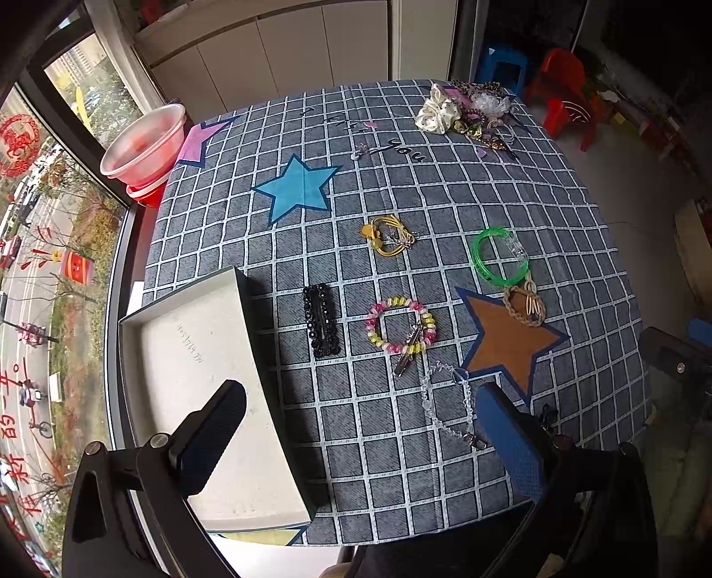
Q1. Any idea how wide the black beaded hair clip is in mm? Just the number.
A1. 29

Q2. longest dimension the black beaded hair clip
[mm] Just the number.
A2. 80

Q3. What is the depth value of the black beaded hair clip in mm? Just the number.
A3. 306

